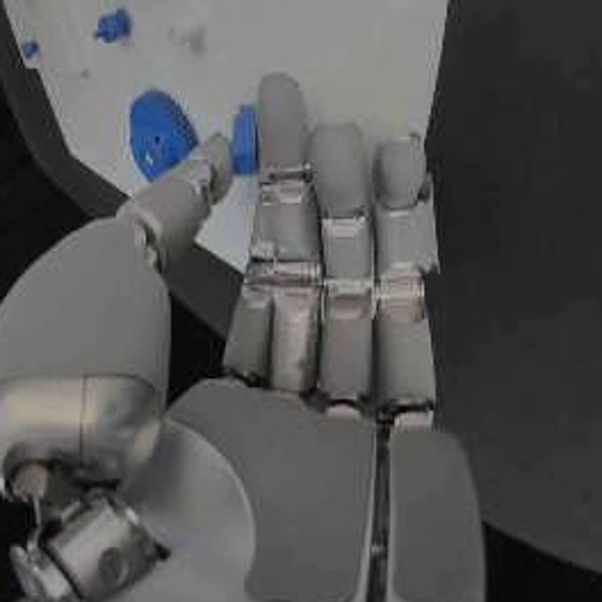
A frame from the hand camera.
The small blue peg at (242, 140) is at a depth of 4.6 in.
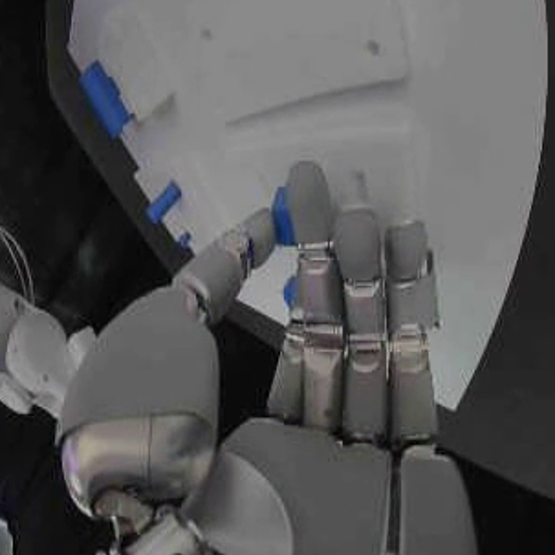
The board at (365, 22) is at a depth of 2.6 in.
